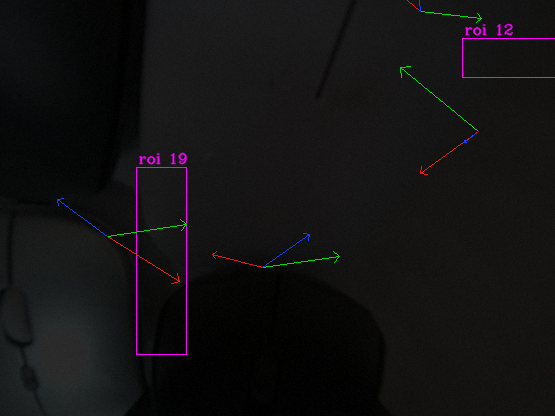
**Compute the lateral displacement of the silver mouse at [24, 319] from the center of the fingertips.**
left by 0.058 m

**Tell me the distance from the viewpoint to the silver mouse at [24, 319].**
approximately 0.067 m

